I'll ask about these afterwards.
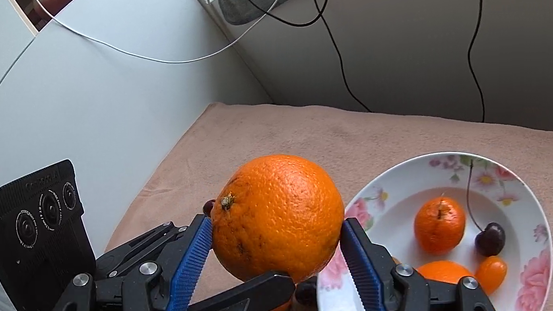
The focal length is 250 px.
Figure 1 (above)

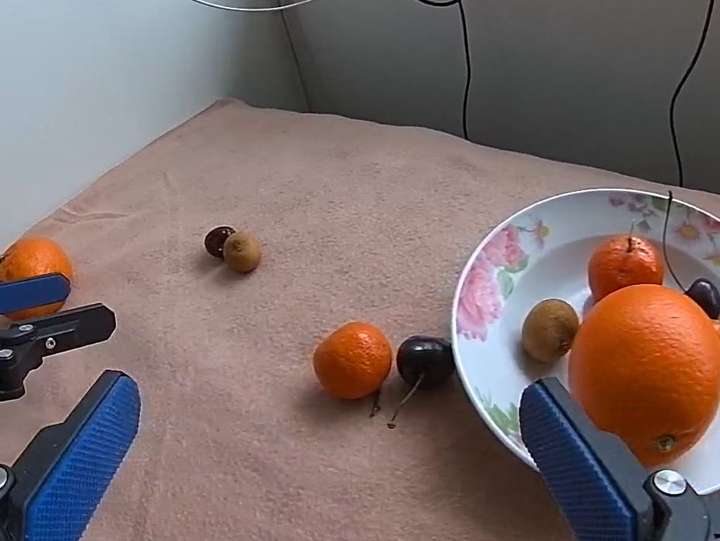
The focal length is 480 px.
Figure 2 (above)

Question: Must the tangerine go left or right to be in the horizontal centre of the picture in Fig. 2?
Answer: left

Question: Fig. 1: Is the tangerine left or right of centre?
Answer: right

